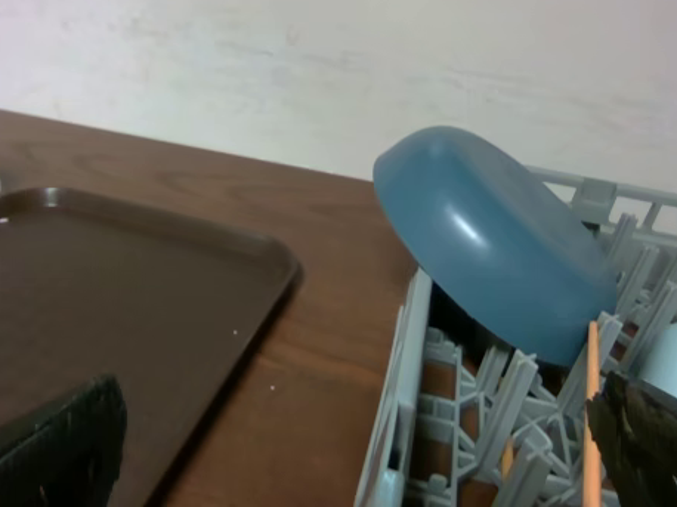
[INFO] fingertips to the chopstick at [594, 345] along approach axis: 0.15 m.
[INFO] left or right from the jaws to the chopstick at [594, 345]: Right.
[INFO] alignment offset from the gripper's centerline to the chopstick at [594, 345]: 0.13 m to the right, 0.09 m down.
